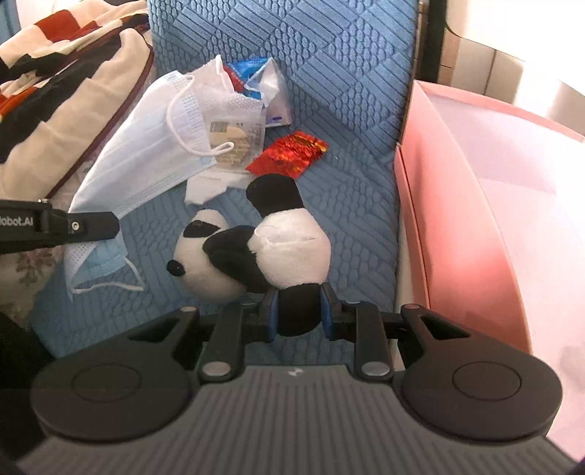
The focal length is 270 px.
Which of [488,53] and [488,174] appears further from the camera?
[488,53]

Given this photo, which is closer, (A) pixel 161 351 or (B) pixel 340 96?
(A) pixel 161 351

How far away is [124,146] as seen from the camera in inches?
5.82

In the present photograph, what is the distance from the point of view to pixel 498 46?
19.1 cm

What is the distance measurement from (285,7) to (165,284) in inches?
12.72

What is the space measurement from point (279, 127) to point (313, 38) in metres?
0.14

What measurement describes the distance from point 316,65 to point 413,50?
118 millimetres

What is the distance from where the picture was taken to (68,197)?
24.3cm

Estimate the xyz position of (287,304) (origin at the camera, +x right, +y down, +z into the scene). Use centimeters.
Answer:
(-0.4, 3.7, 12.0)

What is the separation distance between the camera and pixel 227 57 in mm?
305

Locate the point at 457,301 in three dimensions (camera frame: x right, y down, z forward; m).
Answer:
(0.092, 0.045, 0.131)

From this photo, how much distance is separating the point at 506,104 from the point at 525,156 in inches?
3.51

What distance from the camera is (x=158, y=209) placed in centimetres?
29.2

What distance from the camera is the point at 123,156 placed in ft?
0.49

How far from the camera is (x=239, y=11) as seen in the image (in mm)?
248

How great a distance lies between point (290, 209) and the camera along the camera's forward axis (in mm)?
148

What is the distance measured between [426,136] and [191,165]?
0.634 ft

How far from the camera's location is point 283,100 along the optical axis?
331mm

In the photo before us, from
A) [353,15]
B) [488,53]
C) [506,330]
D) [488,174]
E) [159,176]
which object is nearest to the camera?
[506,330]

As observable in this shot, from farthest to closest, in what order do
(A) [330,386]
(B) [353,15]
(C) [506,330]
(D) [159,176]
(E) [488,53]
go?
1. (E) [488,53]
2. (B) [353,15]
3. (D) [159,176]
4. (C) [506,330]
5. (A) [330,386]

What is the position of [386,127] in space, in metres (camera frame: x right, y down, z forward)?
(0.108, -0.117, 0.302)

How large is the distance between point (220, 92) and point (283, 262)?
10.27 inches

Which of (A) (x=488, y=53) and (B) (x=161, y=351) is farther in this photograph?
(A) (x=488, y=53)
